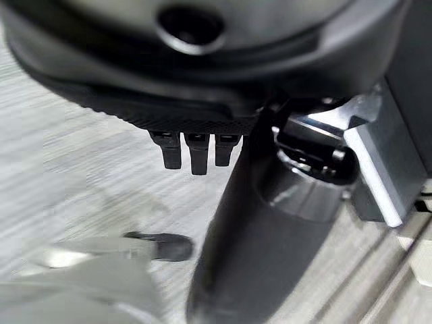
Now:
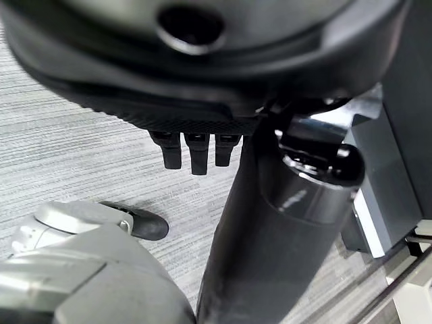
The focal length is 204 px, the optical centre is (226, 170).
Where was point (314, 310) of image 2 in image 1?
[340, 282]
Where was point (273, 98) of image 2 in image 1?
on the gripper
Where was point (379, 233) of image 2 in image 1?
[393, 203]
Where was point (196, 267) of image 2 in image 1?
hidden
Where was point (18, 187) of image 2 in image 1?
[34, 239]
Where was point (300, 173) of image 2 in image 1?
moved
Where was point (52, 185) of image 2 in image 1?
[68, 228]
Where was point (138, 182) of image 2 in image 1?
[152, 204]
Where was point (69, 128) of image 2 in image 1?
[68, 166]
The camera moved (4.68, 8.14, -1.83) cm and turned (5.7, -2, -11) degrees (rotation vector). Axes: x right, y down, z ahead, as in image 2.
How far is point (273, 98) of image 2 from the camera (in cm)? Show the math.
In image 1: it moves with the camera, so can't triangulate
Depth by eye ≈ 6.1 cm
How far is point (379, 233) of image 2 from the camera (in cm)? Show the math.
In image 1: (393, 203)
Lens distortion: small
Corrected for the turn = (393, 203) rotated by (-5.7, 2, 11) degrees = (398, 260)
Shift in y = 260 - 233 = 27 px
Pixels from centre = 260 - 170 = 90 px
Depth = (focal length × move down - pixels from centre × move ahead) / shift = (204 × 8.14 - 90 × (-1.83)) / 27 = (1660.56 - (-164.7)) / 27 = 1825.26 / 27 = 67.6 cm
